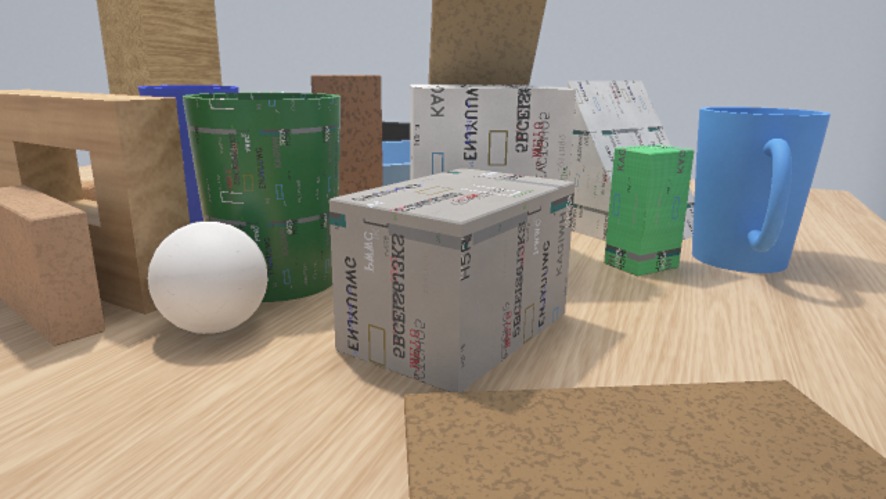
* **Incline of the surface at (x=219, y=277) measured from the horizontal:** 74°
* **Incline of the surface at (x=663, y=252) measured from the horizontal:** 90°
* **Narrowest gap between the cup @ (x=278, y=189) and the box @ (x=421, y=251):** 5.9 cm
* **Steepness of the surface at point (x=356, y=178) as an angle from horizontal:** 90°
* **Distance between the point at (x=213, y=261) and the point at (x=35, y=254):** 8.2 cm
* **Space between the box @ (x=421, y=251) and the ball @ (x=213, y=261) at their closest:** 4.3 cm
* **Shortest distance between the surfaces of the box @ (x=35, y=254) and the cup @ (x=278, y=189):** 6.3 cm
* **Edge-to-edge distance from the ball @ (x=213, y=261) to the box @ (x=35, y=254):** 2.7 cm
